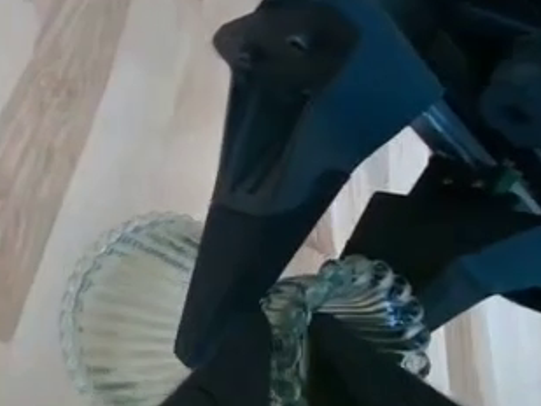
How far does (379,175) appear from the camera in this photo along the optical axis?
17.44 inches

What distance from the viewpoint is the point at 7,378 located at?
0.233 m

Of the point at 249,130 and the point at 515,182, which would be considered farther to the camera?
the point at 515,182

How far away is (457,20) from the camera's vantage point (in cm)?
12.6

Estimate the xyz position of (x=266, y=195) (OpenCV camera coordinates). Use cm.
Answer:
(-0.1, -0.1, 11.3)

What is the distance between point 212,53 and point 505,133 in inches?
12.16

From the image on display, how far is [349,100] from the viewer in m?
0.114

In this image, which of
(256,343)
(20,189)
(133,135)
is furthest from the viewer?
(133,135)

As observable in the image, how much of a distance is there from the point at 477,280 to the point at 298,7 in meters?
0.076

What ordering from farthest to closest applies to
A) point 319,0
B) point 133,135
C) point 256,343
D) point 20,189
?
point 133,135 > point 20,189 > point 319,0 > point 256,343

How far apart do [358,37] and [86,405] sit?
205 mm

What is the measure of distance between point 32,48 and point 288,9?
0.269m

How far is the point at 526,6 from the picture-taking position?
12.3cm

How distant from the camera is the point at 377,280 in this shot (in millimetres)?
118

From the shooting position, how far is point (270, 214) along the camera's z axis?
4.43 inches

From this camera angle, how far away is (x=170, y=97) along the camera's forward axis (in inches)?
14.54

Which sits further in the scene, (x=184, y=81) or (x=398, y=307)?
(x=184, y=81)

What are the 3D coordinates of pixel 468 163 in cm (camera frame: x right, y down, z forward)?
(4.7, -0.9, 14.0)

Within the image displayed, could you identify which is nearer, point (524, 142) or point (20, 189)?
point (524, 142)

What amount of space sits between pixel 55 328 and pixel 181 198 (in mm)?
108

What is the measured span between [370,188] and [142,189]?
182 millimetres

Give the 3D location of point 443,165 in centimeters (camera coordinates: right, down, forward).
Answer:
(4.3, -0.9, 14.5)

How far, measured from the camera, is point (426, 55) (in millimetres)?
128
